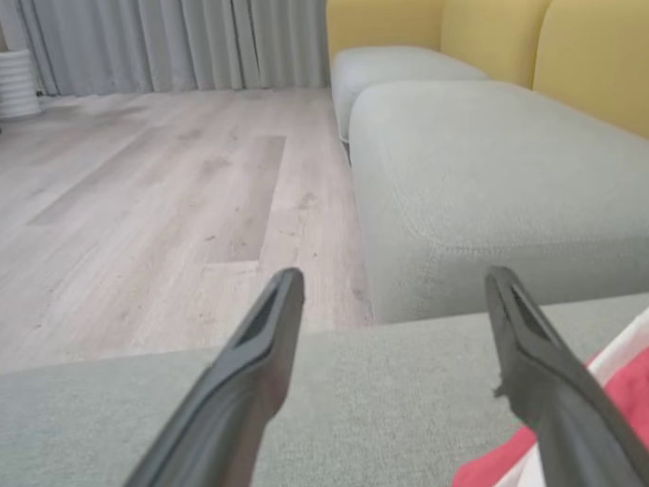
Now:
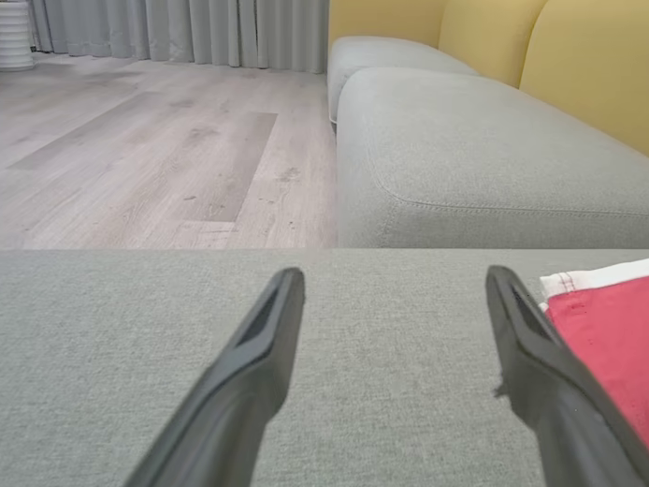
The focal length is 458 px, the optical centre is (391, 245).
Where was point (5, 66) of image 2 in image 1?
[13, 115]
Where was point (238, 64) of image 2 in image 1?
[242, 86]
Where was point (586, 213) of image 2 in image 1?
[640, 239]
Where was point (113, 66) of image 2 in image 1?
[119, 103]
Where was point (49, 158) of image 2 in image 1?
[65, 210]
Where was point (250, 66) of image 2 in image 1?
[253, 88]
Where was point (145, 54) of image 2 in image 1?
[149, 87]
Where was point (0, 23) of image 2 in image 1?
[4, 74]
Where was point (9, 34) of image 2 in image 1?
[14, 83]
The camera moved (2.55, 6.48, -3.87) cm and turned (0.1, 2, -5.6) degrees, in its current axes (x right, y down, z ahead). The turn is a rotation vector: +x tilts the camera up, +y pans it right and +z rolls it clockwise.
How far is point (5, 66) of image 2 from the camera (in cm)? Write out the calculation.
In image 1: (13, 115)
Lens distortion: too large to triangulate
Estimated depth ≈ 241.7 cm
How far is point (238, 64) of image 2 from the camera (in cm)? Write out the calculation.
In image 1: (242, 86)
Lens distortion: small
With the camera's turn undone = (242, 86) rotated by (-0.1, -2, 5.6) degrees = (241, 70)
Parallax in y = 70 − 64 = 6 px, too small to triangulate
Estimated depth ≈ 329.6 cm
